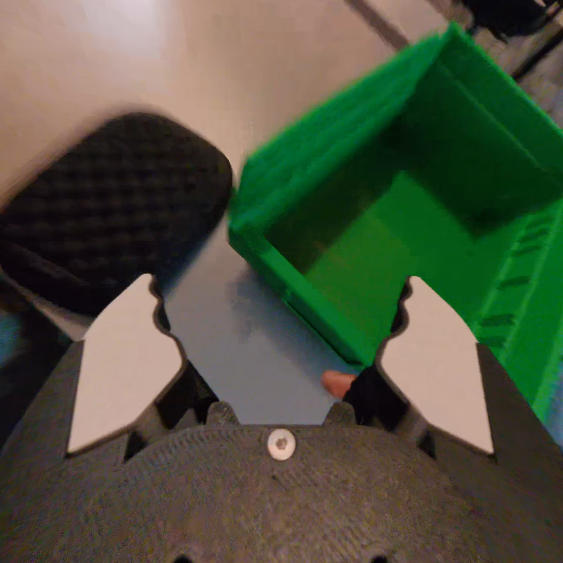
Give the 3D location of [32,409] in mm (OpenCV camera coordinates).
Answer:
(-62, 32, 59)

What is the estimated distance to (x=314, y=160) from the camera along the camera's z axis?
194 mm

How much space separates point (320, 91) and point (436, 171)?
184 mm

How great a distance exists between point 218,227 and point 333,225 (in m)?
0.120

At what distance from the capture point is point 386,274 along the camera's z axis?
0.838 feet

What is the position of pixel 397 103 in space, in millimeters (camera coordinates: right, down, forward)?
(127, -196, 259)

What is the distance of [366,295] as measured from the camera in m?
0.242

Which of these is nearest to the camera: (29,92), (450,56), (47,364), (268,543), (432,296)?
(268,543)

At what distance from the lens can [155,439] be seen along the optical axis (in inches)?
2.43

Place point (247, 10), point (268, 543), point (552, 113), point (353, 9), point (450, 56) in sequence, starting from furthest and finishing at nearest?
point (552, 113) → point (353, 9) → point (247, 10) → point (450, 56) → point (268, 543)

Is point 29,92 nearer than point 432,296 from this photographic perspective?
No

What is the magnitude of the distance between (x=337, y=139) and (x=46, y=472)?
24.2 cm

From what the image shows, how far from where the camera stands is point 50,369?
0.540ft

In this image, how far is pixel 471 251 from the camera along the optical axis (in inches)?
11.62

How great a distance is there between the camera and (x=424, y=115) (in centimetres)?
28.3

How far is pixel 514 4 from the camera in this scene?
46.83 inches

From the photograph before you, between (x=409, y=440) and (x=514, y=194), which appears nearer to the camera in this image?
(x=409, y=440)

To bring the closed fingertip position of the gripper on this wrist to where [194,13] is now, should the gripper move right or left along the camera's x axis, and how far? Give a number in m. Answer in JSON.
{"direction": "left", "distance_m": 0.104}

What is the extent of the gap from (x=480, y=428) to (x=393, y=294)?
0.207m

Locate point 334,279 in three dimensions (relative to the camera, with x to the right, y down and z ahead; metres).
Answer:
(0.053, -0.003, 0.238)

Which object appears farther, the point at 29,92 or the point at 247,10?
the point at 247,10

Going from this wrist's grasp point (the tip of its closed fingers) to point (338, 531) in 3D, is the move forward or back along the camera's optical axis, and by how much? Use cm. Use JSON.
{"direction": "back", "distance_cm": 10.6}

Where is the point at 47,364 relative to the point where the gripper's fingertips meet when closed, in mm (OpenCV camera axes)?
(-164, 66, 21)

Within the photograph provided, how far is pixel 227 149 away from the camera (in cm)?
24.7

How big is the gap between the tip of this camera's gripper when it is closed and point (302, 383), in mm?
113

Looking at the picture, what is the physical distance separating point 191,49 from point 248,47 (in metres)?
0.071
